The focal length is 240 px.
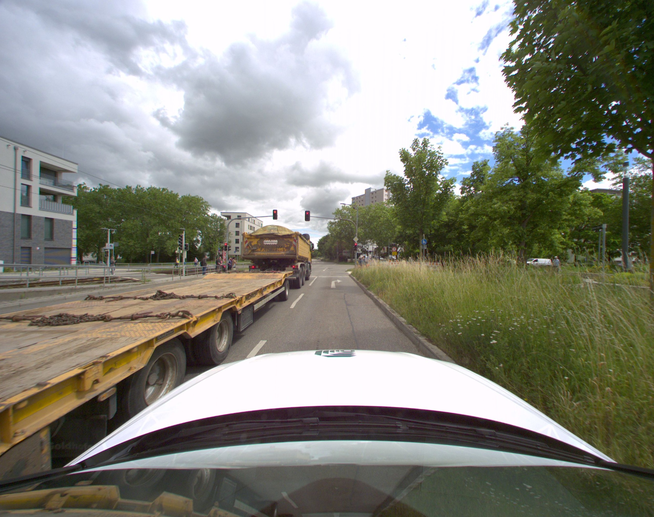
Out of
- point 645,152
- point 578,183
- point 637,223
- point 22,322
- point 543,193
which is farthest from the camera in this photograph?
point 637,223

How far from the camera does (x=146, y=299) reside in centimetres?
370

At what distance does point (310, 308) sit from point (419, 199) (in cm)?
827

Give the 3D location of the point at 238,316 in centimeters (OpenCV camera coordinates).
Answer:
(-162, 102, 427)

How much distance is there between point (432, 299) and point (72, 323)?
18.1 feet

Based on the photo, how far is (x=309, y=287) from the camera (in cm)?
1253

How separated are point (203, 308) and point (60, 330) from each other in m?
1.19

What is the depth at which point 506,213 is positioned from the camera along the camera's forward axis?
18.0m

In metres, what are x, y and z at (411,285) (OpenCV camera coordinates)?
(2.26, 0.80, 6.95)

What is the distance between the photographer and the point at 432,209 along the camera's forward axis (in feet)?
37.4

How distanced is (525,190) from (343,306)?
56.1 feet

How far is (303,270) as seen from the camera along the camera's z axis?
13.6 metres

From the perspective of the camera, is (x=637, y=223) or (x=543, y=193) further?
(x=637, y=223)

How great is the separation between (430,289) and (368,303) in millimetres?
2619

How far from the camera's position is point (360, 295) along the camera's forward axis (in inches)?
392

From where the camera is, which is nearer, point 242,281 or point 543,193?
point 242,281

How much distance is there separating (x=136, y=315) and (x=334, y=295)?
25.1ft

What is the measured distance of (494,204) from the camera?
57.3 ft

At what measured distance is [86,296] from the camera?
12.9 ft

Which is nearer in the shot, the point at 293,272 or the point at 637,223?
the point at 293,272

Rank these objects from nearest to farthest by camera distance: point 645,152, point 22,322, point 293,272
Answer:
point 22,322 < point 645,152 < point 293,272

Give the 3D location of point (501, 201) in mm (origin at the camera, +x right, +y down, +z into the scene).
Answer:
(11911, -3841, 17123)

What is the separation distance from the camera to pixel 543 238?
20645 millimetres
